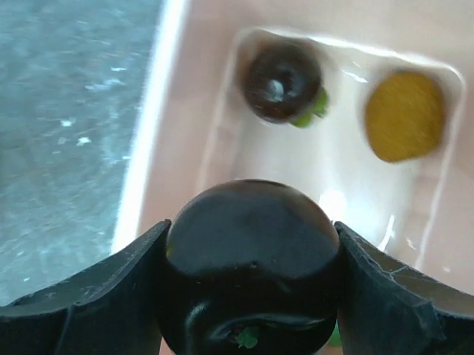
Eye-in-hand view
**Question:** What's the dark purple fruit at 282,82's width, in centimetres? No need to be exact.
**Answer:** about 6 cm

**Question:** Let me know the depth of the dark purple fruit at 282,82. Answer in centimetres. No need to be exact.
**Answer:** about 28 cm

